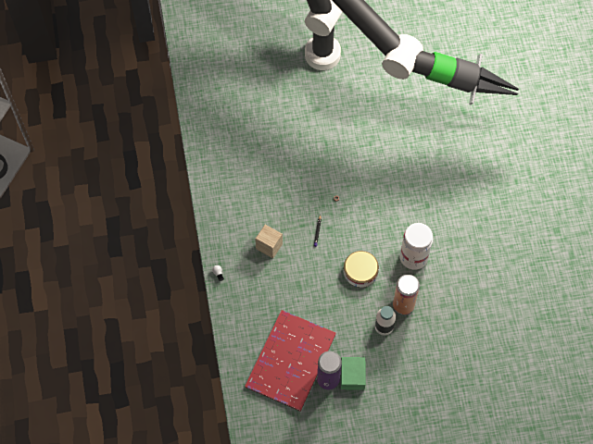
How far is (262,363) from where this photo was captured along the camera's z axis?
9.347 feet

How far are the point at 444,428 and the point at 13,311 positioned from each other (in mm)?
1657

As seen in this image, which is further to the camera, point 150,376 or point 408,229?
point 150,376

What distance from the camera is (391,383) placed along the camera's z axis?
2841mm

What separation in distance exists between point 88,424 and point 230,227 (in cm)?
104.6

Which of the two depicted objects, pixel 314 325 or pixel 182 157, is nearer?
pixel 314 325

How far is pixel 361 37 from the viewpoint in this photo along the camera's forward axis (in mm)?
3244

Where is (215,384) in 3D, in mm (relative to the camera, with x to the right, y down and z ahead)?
(-252, 506, 3769)

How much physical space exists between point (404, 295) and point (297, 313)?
0.909 ft

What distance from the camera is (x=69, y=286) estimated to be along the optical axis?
3907 millimetres

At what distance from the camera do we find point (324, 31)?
3036 millimetres

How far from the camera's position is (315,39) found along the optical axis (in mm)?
3115

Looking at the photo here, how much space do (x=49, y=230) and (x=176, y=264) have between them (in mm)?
440

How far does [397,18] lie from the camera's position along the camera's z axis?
327.0 centimetres

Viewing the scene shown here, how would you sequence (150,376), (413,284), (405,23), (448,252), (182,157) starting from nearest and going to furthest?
(413,284) → (448,252) → (405,23) → (150,376) → (182,157)

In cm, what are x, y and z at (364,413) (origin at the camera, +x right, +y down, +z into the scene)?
(15.8, 44.6, 281.1)

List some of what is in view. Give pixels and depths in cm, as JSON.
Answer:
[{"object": "can", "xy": [329, 370], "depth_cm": 271.5}, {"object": "block", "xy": [269, 241], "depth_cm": 292.2}]

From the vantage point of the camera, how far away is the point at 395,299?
9.404ft
